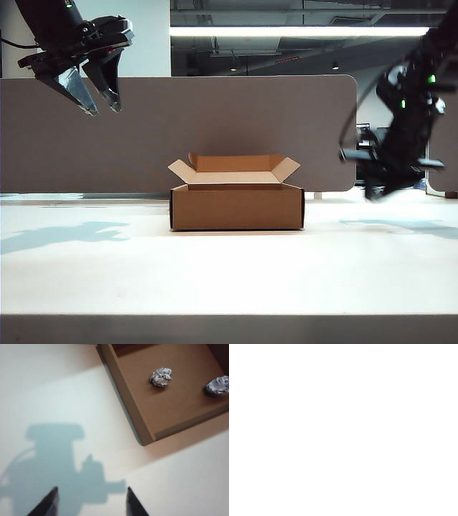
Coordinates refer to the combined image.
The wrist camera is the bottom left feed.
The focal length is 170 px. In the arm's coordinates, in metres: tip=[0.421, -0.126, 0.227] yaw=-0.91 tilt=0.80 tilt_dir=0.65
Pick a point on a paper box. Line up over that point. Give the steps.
Paper box: at (137, 408)
Going straight down, the gripper lands at: (100, 483)
Gap right in the image ~ 0.049 m
Gap up in the image ~ 0.102 m
Image right, in the arm's axes = (cos(yaw), sin(yaw)) = (cos(-0.91), sin(-0.91)) = (0.614, -0.790)
Image up, in the arm's axes = (-sin(yaw), cos(yaw)) = (0.790, 0.614)
Move = gap right * image right + gap up * image up = 0.049 * (0.614, -0.790) + 0.102 * (0.790, 0.614) = (0.111, 0.024) m
New position = tip + move = (0.421, -0.126) + (0.111, 0.024) = (0.532, -0.102) m
Distance to move = sqrt(0.111**2 + 0.024**2) = 0.114 m
Lined up to begin with (within 0.02 m)? 0.114 >= 0.02, so no
